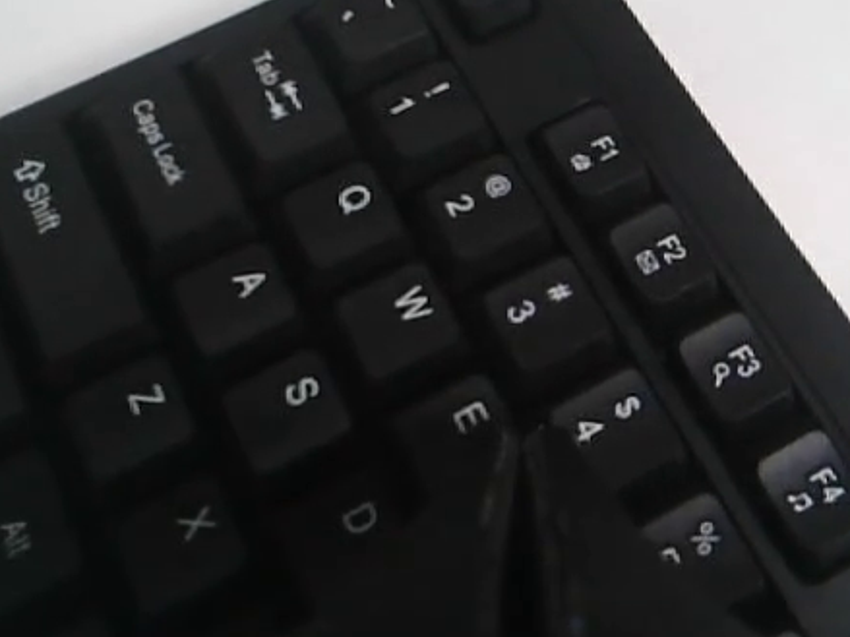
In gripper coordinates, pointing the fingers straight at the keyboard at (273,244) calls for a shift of 1.4 in to the left and 1.1 in up.
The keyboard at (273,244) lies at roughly 5.6 in from the camera.
